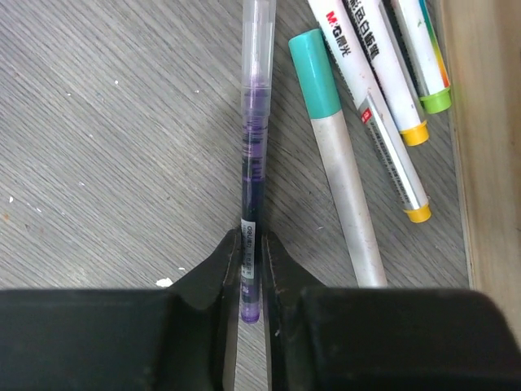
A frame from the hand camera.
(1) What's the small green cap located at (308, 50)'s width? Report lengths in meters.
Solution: 0.012 meters
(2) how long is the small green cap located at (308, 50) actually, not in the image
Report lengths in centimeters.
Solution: 3.0 centimeters
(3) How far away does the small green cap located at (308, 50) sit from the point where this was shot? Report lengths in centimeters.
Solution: 11.3 centimeters
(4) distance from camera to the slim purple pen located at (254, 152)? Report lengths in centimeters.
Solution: 12.4 centimeters
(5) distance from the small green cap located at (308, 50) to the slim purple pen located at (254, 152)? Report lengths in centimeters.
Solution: 4.1 centimeters
